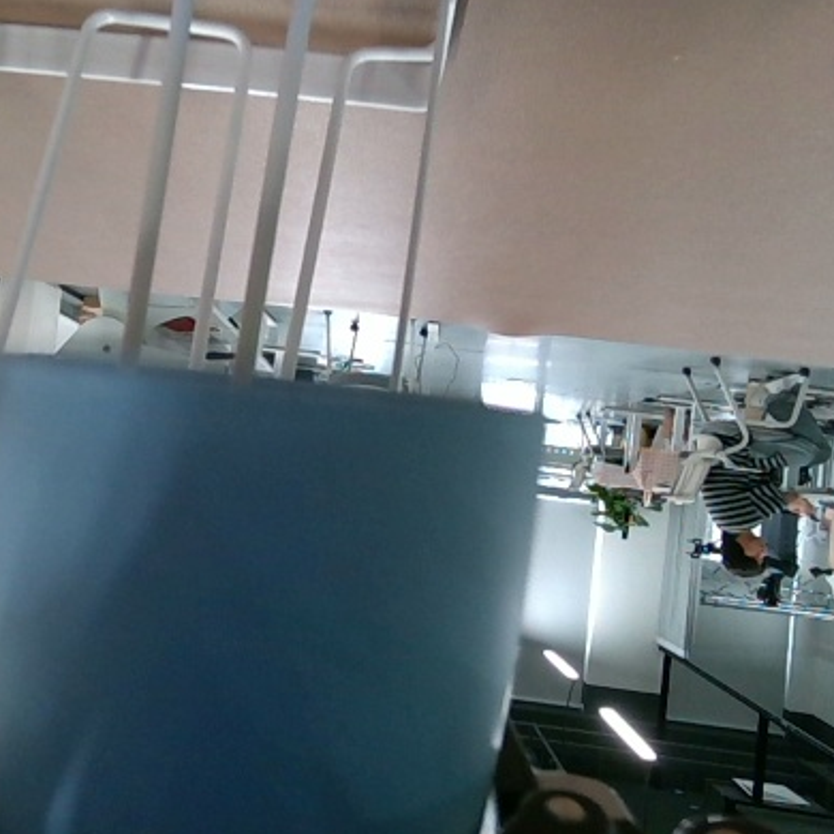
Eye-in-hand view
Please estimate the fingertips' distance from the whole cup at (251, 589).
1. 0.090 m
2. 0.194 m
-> 1.
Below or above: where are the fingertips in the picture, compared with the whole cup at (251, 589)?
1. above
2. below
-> 2.
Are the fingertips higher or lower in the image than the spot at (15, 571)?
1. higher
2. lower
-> 2.
